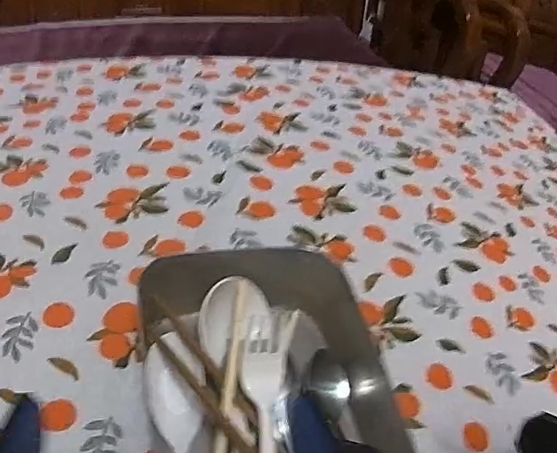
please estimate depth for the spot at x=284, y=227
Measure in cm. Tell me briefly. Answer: The camera is 40.1 cm from the spot at x=284, y=227.
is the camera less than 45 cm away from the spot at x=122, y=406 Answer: Yes
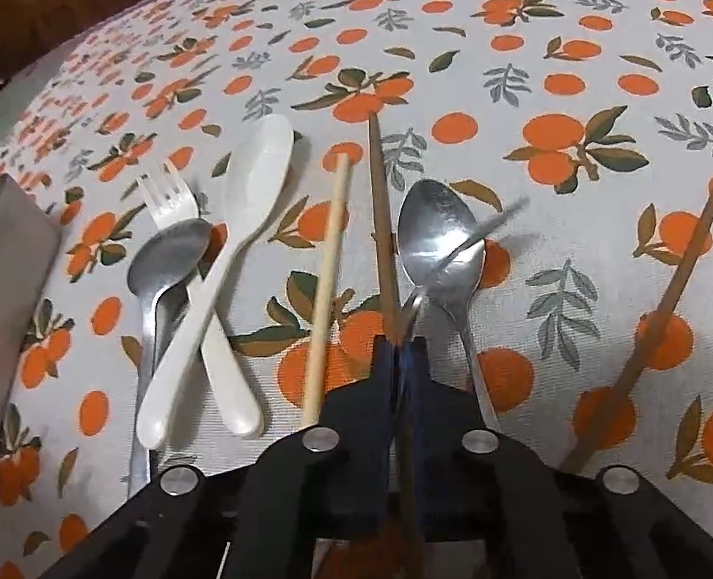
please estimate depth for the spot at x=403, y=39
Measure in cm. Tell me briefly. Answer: The camera is 24.6 cm from the spot at x=403, y=39.
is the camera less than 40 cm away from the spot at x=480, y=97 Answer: Yes
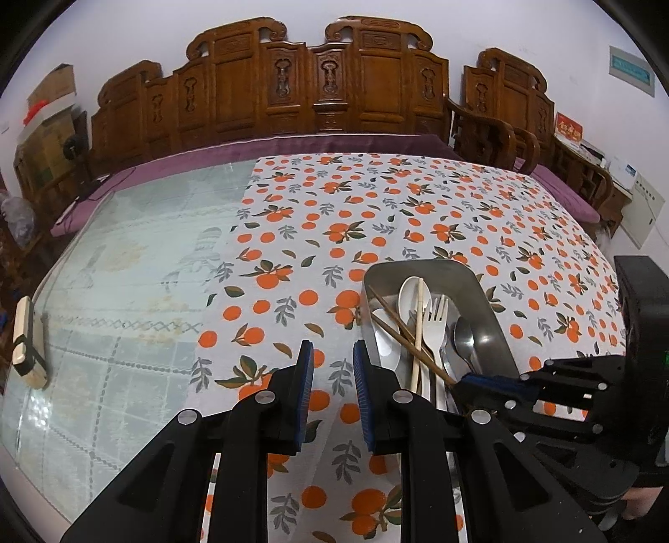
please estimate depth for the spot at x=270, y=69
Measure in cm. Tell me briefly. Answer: The camera is 87.1 cm from the spot at x=270, y=69.
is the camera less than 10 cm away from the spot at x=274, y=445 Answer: Yes
